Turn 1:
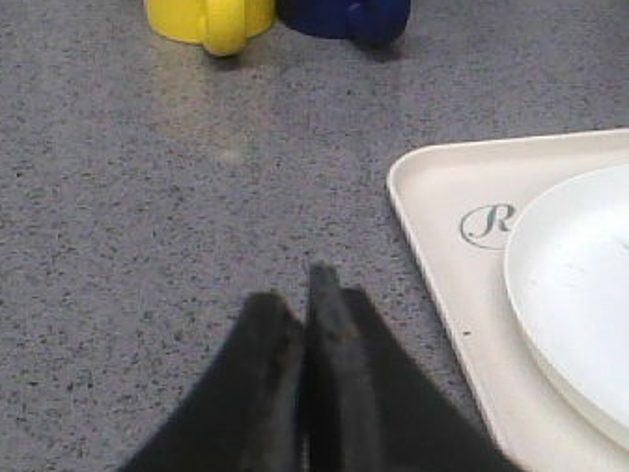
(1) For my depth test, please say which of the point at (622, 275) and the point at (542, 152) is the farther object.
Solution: The point at (542, 152)
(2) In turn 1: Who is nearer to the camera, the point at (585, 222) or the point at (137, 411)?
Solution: The point at (137, 411)
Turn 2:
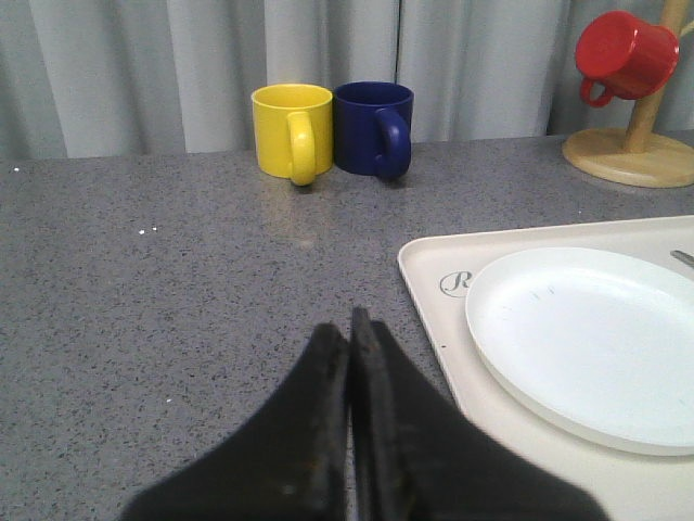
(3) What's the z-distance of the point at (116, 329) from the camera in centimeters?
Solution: ~37.5 cm
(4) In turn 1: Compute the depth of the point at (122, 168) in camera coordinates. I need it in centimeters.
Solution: ~45.8 cm
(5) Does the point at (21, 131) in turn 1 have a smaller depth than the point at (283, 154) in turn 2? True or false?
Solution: True
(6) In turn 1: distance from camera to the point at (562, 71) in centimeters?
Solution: ~54.6 cm
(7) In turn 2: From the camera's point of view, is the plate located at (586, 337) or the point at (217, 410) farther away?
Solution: The plate located at (586, 337)
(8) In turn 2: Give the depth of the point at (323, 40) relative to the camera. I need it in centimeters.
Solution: ~62.0 cm
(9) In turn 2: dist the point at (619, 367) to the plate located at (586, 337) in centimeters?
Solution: ~3.0 cm
